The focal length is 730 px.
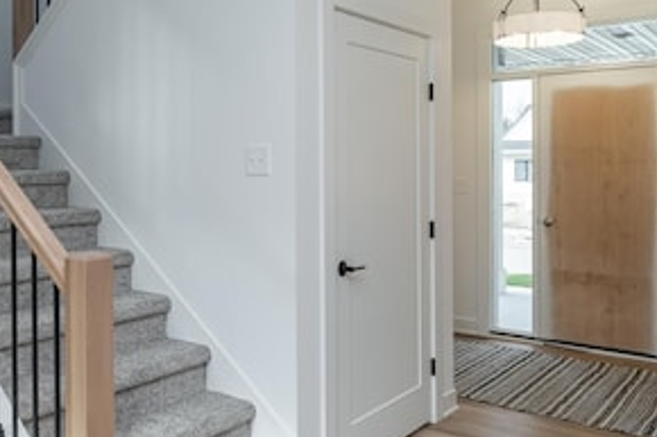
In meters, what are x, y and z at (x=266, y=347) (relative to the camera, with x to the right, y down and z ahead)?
(-0.25, 0.51, 2.95)

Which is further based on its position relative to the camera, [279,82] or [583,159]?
[583,159]

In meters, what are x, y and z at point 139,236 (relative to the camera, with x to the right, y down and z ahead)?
(-0.87, 0.08, 3.33)

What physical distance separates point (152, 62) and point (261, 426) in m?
1.65

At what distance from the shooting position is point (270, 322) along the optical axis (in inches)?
115

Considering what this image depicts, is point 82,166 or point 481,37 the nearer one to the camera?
point 82,166

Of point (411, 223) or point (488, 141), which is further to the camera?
point (488, 141)

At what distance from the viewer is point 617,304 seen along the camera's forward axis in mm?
5226

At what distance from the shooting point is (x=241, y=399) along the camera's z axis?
3017mm

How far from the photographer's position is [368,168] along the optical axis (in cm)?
330

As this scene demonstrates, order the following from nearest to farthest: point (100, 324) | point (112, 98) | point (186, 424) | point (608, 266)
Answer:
point (100, 324)
point (186, 424)
point (112, 98)
point (608, 266)

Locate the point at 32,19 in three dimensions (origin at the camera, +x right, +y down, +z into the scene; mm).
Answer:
(-1658, -1118, 3944)

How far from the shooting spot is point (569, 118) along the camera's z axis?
5331 mm

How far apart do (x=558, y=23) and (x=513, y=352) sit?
2.42m

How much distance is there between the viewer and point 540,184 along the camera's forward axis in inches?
217

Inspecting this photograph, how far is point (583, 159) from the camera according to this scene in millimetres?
5297

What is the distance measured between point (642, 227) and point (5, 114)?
4178 mm

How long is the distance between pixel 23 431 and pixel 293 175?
4.21 feet

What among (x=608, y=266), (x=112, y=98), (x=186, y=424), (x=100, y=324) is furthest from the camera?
(x=608, y=266)

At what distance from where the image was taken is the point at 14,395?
213cm

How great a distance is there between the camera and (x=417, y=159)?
3.69 metres

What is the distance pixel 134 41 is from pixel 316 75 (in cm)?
97

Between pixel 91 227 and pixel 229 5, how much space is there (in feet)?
4.16
